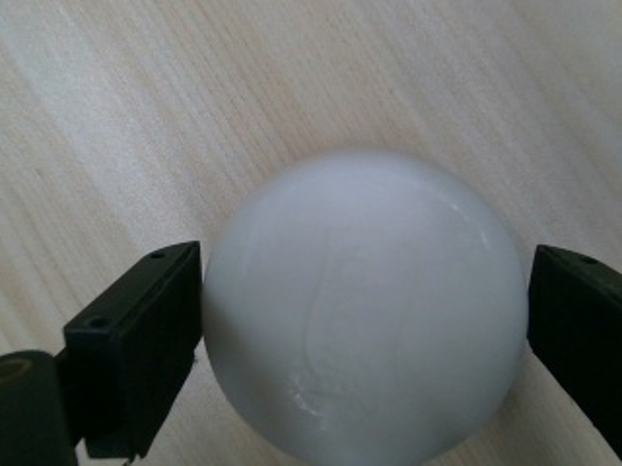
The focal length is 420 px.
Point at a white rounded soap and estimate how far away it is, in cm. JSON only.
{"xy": [364, 294], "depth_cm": 7.0}
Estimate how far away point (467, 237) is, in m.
0.07
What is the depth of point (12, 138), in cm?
11.1
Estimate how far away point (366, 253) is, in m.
0.07
